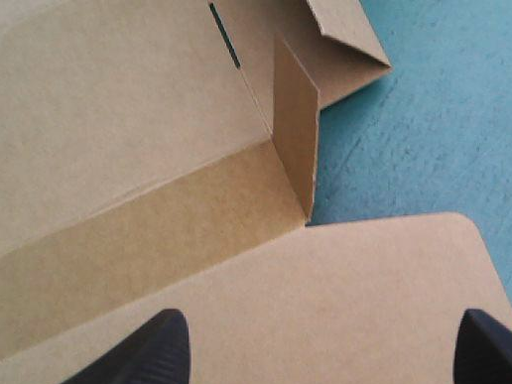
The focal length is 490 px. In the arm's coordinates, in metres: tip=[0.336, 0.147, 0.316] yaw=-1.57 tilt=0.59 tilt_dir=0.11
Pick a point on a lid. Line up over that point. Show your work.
Lid: at (325, 298)
Going straight down, the gripper lands at: (336, 333)
Gap right in the image ~ -0.009 m
Gap up in the image ~ 0.024 m
Image right, in the arm's axes = (cos(yaw), sin(yaw)) = (cos(-1.57), sin(-1.57)) = (0.001, -1.000)
Image up, in the arm's axes = (-sin(yaw), cos(yaw)) = (1.000, 0.001)
Move = gap right * image right + gap up * image up = -0.009 * (0.001, -1.000) + 0.024 * (1.000, 0.001) = (0.024, 0.009) m
Goal = tip + move = (0.336, 0.147) + (0.024, 0.009) = (0.360, 0.156) m
Length of the move = sqrt(0.024**2 + 0.009**2) = 0.026 m
Lined up already (within 0.02 m)? 0.026 >= 0.02, so no
